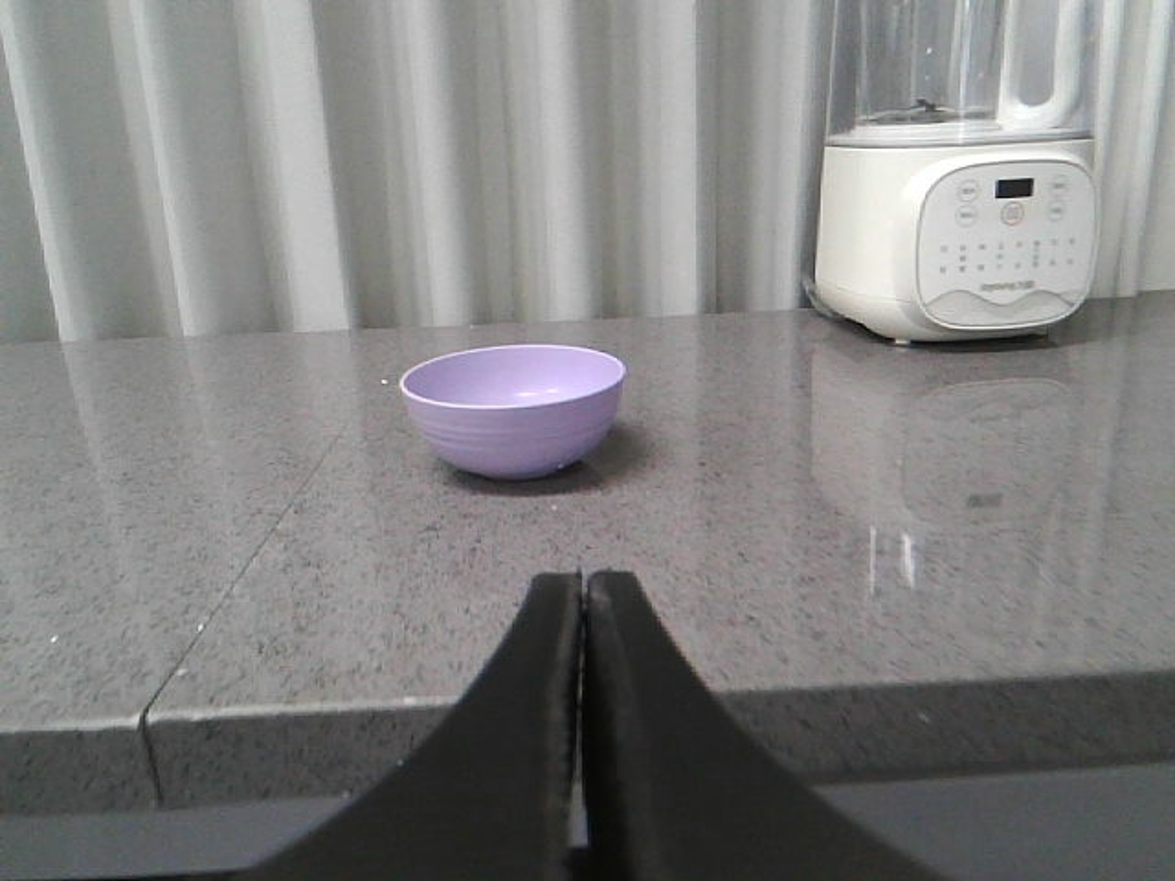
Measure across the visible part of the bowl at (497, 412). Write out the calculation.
Physical span: about 11.6 cm
Edges: (408, 412), (615, 412)
Apparent span = 615 - 408 = 207 px
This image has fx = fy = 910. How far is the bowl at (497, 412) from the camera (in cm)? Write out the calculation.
Distance = focal length * physical span / apparent span = 910 * 11.6 / 207 = 51.0 cm
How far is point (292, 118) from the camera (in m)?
0.881
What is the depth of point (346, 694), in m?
0.341
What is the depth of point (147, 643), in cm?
38.1
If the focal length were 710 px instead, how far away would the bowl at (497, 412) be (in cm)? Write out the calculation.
Distance = focal length * physical span / apparent span = 710 * 11.6 / 207 = 39.8 cm
